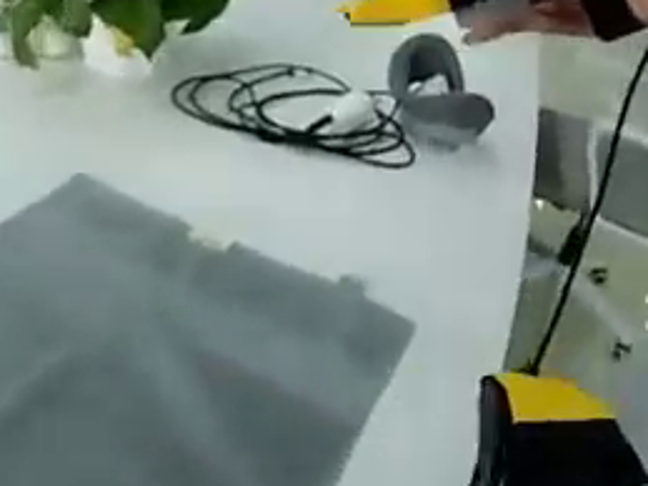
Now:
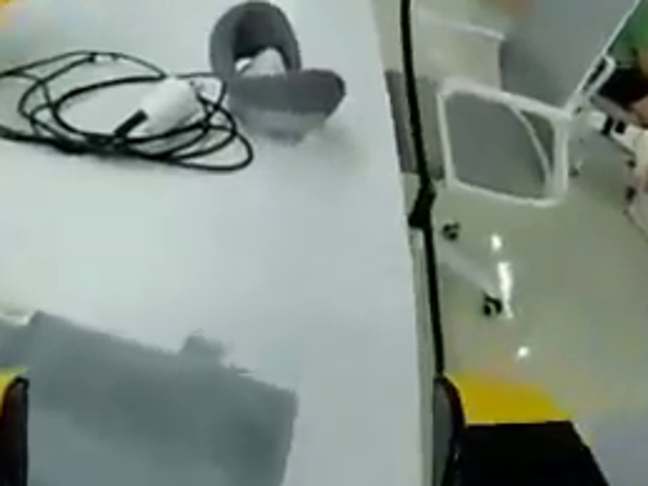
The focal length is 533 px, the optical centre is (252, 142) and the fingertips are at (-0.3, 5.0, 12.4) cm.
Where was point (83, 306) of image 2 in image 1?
[269, 244]
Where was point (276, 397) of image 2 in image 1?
[400, 322]
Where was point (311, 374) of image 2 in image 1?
[430, 311]
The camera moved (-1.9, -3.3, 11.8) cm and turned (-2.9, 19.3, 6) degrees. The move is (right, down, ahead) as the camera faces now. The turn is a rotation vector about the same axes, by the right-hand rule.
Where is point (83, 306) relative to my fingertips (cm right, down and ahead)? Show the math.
Match in image 1: (269, 244)
Lens distortion: too large to triangulate
Depth ≈ 30.6 cm
Right of the camera ≈ -10.4 cm
Down from the camera ≈ 10.1 cm
From the fingertips = (right, down, depth) − fingertips = (-10.4, 10.1, 30.6) − (-0.3, 5.0, 12.4) = (-10.1, 5.1, 18.2) cm
Is that point where the fingertips would close? no
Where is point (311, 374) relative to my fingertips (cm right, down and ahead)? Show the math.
Match in image 1: (430, 311)
Lens distortion: large, but it has little effect on this depth
With the camera's turn undone = (430, 311) rotated by (2.9, -19.3, -6) degrees = (257, 264)
Shift in y = 264 − 374 = -110 px
Pixels from centre = 264 − 142 = 122 px
Depth = (focal length × move down − pixels from centre × move ahead) ÷ shift = (533 × (-3.3) − 122 × 11.8) ÷ (-110) = (-1758.9 − 1439.6) ÷ (-110) = -3198.5 ÷ (-110) = 29.1 cm
Right of the camera ≈ 3.4 cm
Down from the camera ≈ 13.7 cm
From the fingertips = (right, down, depth) − fingertips = (3.4, 13.7, 29.1) − (-0.3, 5.0, 12.4) = (3.7, 8.7, 16.7) cm
Is that point where the fingertips would close? no
